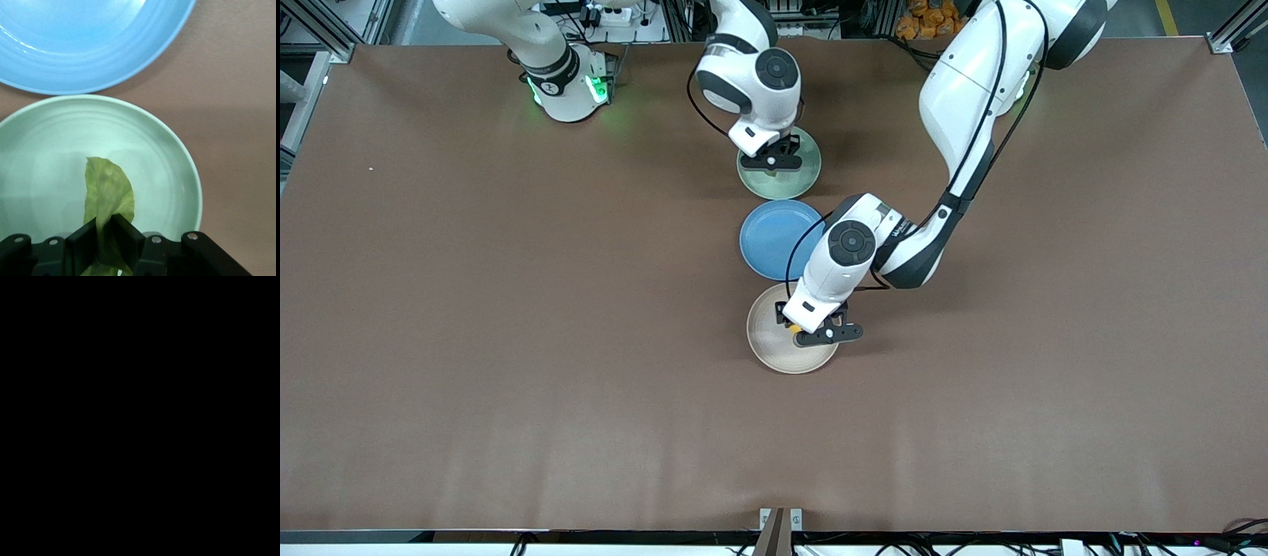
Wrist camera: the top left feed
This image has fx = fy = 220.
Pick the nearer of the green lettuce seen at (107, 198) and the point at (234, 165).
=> The green lettuce seen at (107, 198)
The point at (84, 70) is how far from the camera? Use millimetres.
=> Approximately 169 millimetres
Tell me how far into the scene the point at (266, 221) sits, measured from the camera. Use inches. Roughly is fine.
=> Approximately 10 inches
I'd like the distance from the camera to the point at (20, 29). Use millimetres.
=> Approximately 161 millimetres
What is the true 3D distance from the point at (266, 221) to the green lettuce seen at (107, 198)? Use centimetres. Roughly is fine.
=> Approximately 20 centimetres
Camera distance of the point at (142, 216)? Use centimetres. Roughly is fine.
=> Approximately 22 centimetres
